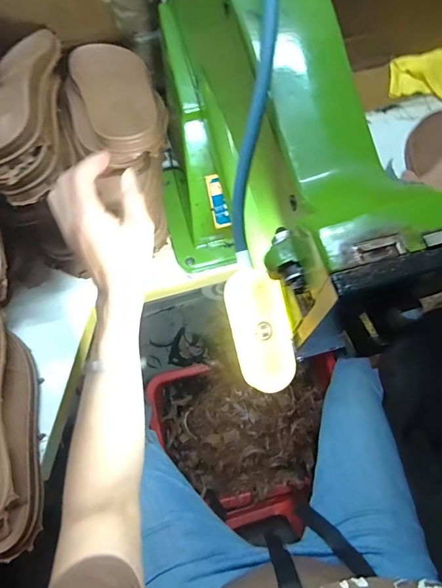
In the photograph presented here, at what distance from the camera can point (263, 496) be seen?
95.5cm

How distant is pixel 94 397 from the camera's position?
1.139 ft

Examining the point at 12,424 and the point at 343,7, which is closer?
the point at 12,424

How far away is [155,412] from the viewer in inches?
40.98

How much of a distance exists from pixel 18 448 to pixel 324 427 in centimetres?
50.3

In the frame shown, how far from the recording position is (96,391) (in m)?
0.35

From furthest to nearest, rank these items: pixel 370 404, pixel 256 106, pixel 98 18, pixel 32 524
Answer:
pixel 370 404, pixel 98 18, pixel 32 524, pixel 256 106

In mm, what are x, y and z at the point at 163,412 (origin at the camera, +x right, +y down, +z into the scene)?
(-164, 339, 1056)

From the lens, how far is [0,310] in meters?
0.50

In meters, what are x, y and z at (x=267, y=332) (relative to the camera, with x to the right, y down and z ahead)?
(0.029, 0.024, 0.230)

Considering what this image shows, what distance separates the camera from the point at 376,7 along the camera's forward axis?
0.70m

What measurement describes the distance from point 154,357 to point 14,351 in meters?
0.87

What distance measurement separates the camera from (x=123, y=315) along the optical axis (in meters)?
0.35

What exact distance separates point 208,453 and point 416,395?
0.73 metres

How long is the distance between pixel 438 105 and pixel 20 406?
33.24 inches

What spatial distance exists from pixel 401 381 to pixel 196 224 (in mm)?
1035

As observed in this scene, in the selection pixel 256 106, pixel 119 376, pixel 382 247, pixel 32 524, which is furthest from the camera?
pixel 32 524

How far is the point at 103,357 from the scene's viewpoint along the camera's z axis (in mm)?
346

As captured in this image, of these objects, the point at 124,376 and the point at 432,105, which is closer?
the point at 124,376

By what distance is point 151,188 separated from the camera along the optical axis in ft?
1.46

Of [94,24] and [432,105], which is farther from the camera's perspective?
[432,105]

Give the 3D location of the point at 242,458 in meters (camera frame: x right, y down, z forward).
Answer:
(0.056, 0.432, 0.970)

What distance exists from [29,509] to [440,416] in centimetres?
122.6
